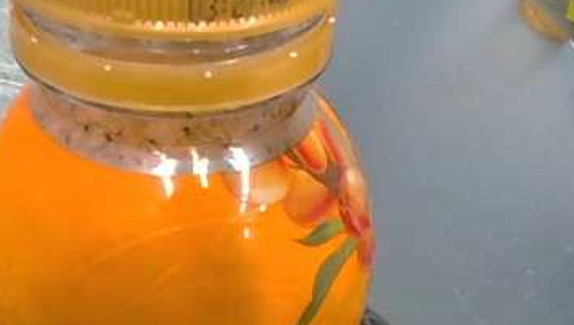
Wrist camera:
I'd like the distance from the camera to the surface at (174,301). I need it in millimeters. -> Roughly 82 millimetres.
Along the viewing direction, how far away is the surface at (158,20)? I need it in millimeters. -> Roughly 69 millimetres.
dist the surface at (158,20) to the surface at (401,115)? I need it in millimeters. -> Roughly 509 millimetres.
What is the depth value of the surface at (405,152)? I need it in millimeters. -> Roughly 544 millimetres.
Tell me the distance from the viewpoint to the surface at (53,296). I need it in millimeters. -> Roughly 83 millimetres.
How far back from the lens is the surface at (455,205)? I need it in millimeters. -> Roughly 533 millimetres.
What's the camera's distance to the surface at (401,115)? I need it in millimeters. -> Roughly 568 millimetres.
